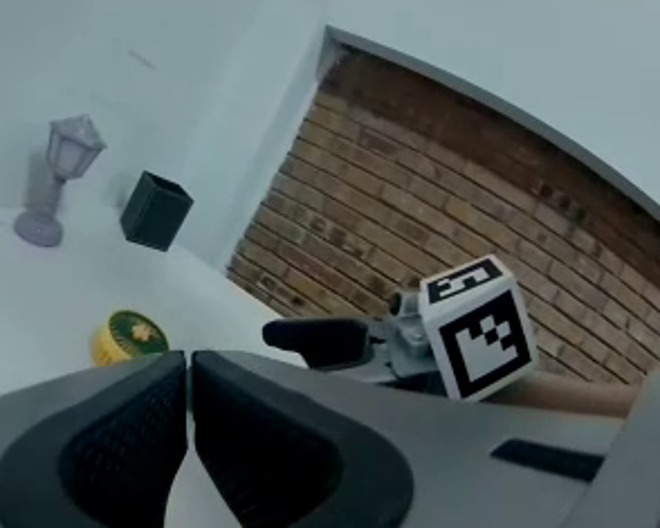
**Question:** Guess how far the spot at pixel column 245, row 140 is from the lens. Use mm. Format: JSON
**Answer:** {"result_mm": 795}

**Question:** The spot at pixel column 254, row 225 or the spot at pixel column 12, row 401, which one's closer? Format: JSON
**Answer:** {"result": "spot at pixel column 12, row 401"}

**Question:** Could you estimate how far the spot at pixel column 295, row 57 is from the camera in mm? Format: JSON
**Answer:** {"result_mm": 763}

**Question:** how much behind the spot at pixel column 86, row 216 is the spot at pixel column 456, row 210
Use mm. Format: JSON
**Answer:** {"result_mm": 515}

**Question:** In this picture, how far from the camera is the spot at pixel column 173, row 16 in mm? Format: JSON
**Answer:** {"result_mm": 447}

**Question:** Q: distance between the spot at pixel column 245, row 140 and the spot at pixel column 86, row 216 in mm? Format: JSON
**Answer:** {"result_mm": 447}

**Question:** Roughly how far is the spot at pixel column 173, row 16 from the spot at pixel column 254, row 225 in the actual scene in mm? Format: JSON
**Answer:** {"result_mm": 664}

